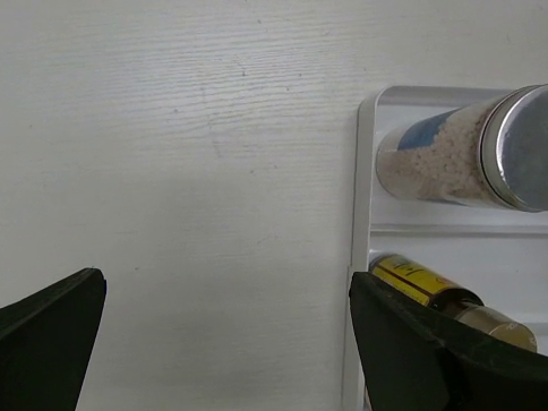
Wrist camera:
**Question:** camera to the yellow bottle at (x=430, y=289) distance pls
**Answer:** around 27 centimetres

**Question:** Which one is more distant from the lens: the tray at (x=362, y=181) or pixel (x=484, y=327)?
**Answer:** the tray at (x=362, y=181)

**Question:** 20 centimetres: is pixel (x=366, y=248) farther than that from the camera?
**Answer:** yes

**Question:** What's the depth to pixel (x=456, y=362)?
**Answer:** around 8 centimetres

